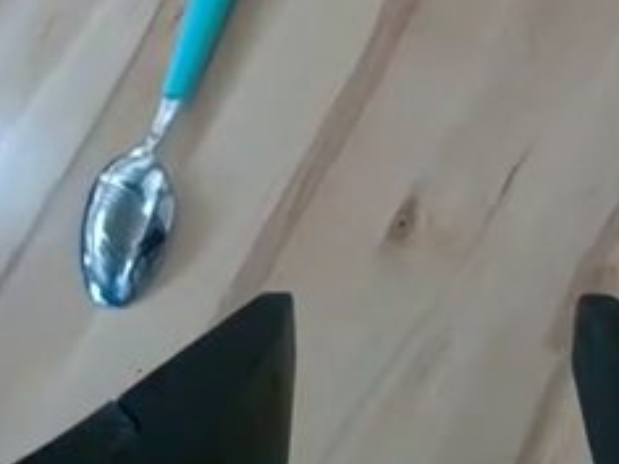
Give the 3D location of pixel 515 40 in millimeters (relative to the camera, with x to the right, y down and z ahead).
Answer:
(77, -71, 309)

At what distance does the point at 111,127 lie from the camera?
14.01 inches

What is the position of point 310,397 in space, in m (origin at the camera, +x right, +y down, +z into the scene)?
(0.001, 0.054, 0.286)

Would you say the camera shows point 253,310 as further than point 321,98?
No

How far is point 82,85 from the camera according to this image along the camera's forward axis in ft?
1.211

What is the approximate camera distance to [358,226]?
303 mm

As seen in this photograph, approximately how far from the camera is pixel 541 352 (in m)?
0.266

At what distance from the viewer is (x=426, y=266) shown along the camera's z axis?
28.9cm

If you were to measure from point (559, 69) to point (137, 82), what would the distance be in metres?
0.174

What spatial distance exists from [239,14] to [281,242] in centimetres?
10.7

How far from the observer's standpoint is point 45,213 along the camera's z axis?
1.149 feet

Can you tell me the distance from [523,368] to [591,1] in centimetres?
13.9

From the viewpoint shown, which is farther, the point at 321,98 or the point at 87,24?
the point at 87,24

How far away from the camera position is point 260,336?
9.1 centimetres

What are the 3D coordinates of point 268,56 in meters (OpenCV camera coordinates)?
(-0.016, -0.071, 0.343)

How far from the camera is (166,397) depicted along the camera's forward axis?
0.252 feet

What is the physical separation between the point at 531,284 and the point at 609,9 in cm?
10.9

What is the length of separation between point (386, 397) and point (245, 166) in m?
0.105

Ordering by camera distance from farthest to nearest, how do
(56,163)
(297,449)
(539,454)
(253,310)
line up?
(56,163) > (297,449) > (539,454) > (253,310)

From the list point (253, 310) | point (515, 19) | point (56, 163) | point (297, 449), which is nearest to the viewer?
point (253, 310)

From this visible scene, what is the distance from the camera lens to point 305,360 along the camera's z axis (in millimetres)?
292

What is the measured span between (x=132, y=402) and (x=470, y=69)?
0.257 meters

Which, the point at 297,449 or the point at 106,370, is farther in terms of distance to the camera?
the point at 106,370
